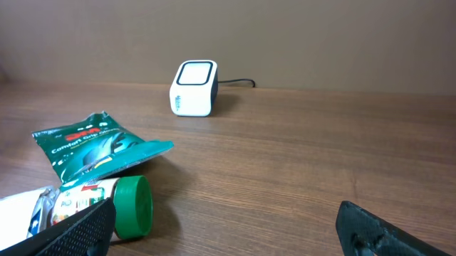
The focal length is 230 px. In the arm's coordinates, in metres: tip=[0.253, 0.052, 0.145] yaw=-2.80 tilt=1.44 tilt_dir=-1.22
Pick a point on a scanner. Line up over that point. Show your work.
Scanner: pixel (194, 87)
Where the gripper would land: below the picture
Offset right in the picture ~ -0.075 m
Offset up in the picture ~ 0.383 m
Picture right, in the arm's axes = (cos(yaw), sin(yaw)) = (cos(-2.80), sin(-2.80)) = (-0.942, -0.335)
Picture up, in the arm's axes = (-sin(yaw), cos(yaw)) = (0.335, -0.942)
Move = offset right * picture right + offset up * picture up = -0.075 * (-0.942, -0.335) + 0.383 * (0.335, -0.942) = (0.199, -0.336) m
Target = tip + move = (0.253, 0.052) + (0.199, -0.336) = (0.452, -0.284) m
Distance to move = sqrt(0.199**2 + (-0.336)**2) = 0.391 m
Lined up before the move (within 0.02 m)? 0.391 >= 0.02, so no
